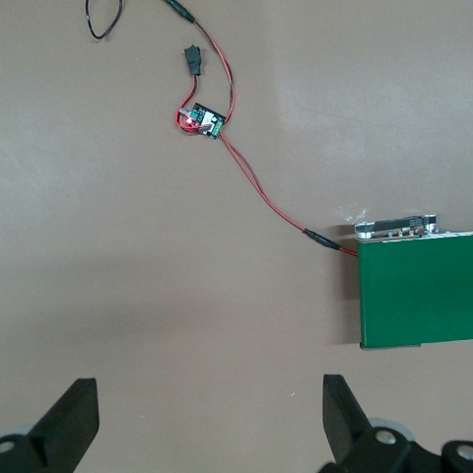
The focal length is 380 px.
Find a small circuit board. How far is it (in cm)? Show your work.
Position in the image: (206, 118)
Edges: (190, 113), (221, 129)
Span in the image = √((221 - 190)² + (129 - 113)²) = 35 px
Real span ≈ 5.1 cm
Depth = focal length × real span / span in the image = 380 × 5.1 / 35 = 55.4 cm
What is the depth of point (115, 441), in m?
0.634
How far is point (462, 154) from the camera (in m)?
0.558
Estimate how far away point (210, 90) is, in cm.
54.9
